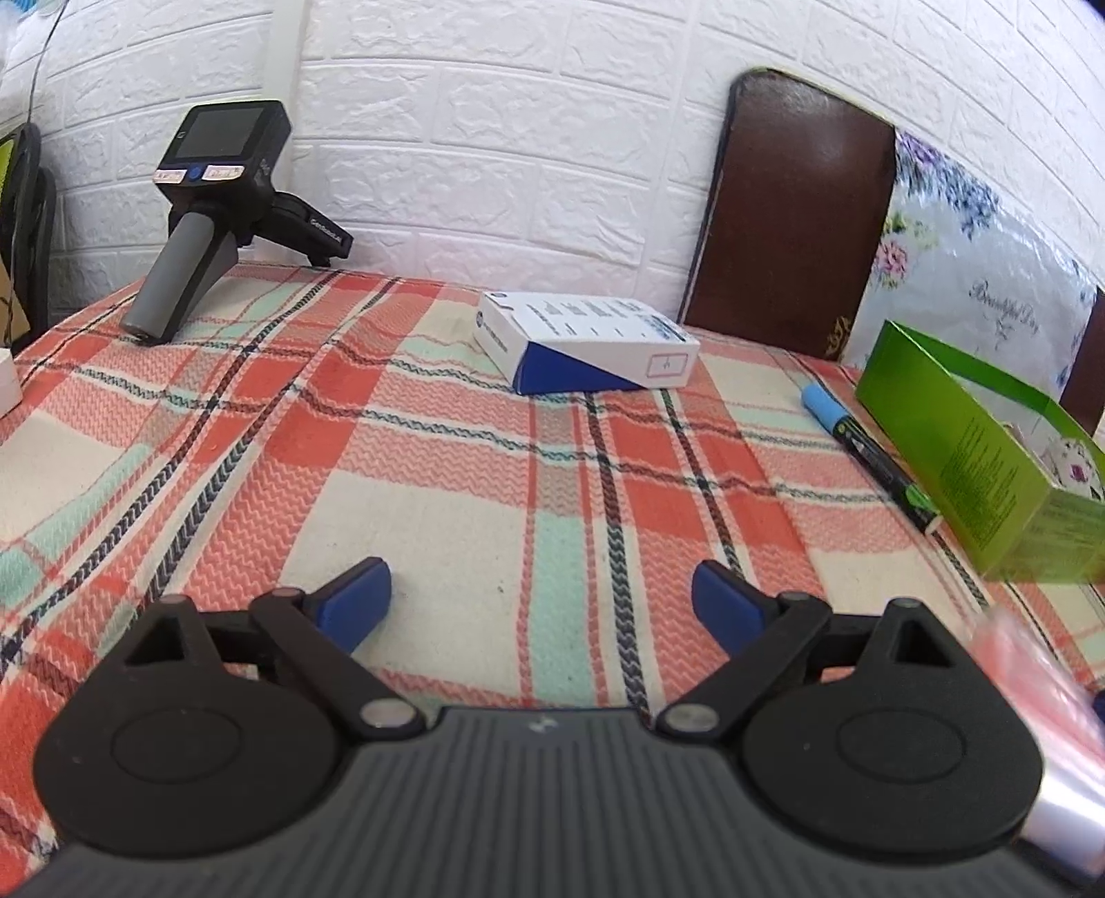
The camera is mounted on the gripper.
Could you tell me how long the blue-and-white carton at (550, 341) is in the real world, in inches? 5.0in
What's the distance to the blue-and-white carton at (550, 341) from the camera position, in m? 0.249m
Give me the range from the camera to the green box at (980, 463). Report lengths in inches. 8.3in
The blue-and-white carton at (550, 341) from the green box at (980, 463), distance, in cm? 25.5cm
